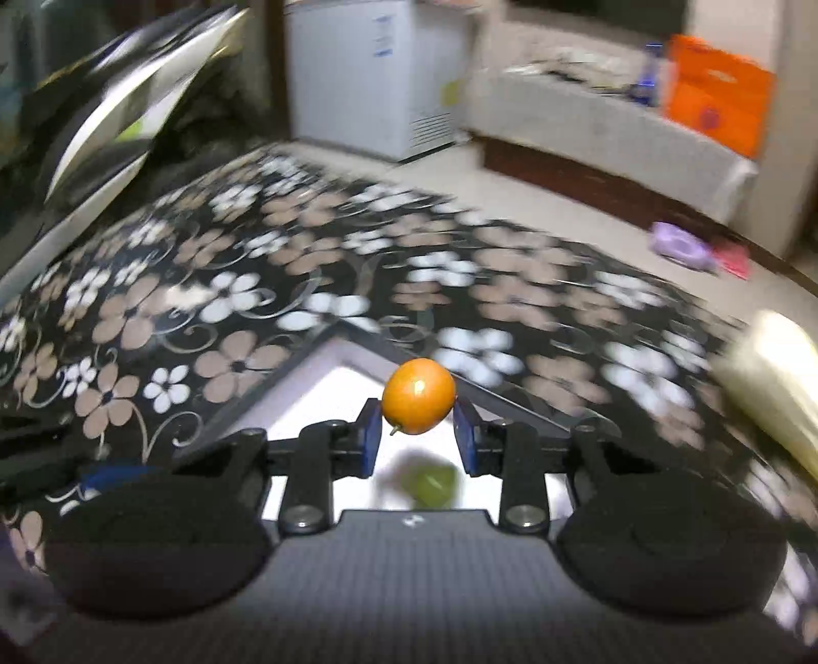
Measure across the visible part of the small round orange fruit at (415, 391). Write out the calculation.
Physical size ≈ 2.7 cm
Edges: (402, 364), (433, 427)
Apparent size = √((433 − 402)² + (427 − 364)²) = 70 px
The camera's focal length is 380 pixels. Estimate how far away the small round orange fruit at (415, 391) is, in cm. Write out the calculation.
Distance from the camera = focal length × physical size ÷ apparent size = 380 × 2.7 ÷ 70 = 14.7 cm
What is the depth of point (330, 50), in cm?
154.6
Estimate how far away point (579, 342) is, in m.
0.295
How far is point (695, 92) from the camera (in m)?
0.958
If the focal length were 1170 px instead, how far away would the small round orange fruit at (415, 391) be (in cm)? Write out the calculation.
Distance from the camera = focal length × physical size ÷ apparent size = 1170 × 2.7 ÷ 70 = 45.1 cm
